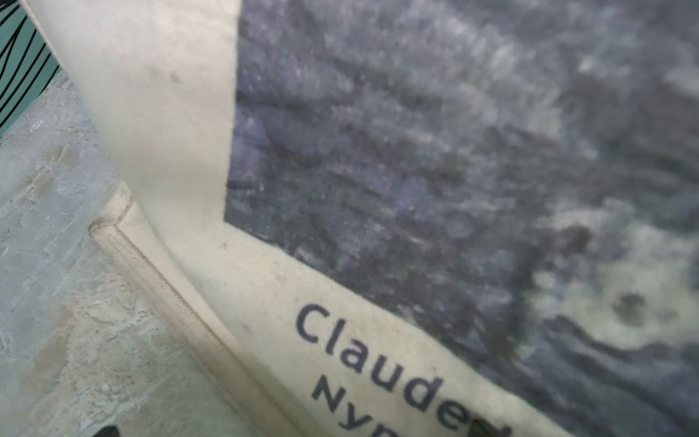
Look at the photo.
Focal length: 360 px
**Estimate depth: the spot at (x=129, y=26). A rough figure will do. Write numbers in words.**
Seventy-eight millimetres.

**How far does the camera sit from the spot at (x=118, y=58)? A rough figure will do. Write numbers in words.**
Eighty-three millimetres.

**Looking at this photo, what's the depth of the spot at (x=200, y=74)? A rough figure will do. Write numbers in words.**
Eighty millimetres.

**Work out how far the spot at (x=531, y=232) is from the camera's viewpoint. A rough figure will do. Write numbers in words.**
Eighty millimetres.

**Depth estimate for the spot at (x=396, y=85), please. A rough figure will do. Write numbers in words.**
Seventy-three millimetres.

